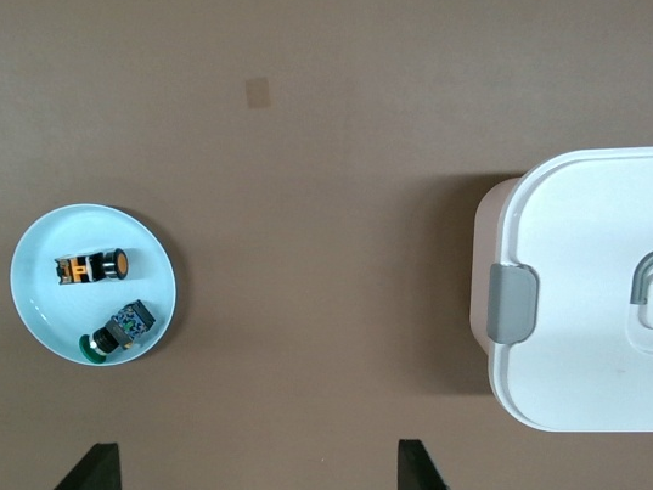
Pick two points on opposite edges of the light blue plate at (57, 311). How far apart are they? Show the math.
True size ≈ 18.5 cm
Edges: (11, 285), (175, 285)
Apparent size = 175 − 11 = 164 px
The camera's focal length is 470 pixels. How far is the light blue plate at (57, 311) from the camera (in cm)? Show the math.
Distance = focal length × true size / apparent size = 470 × 18.5 / 164 = 53.0 cm
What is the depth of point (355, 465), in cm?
58.1
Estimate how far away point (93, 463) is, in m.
0.133
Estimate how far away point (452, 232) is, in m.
0.519
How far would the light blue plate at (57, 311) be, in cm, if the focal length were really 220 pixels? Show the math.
Distance = focal length × true size / apparent size = 220 × 18.5 / 164 = 24.8 cm
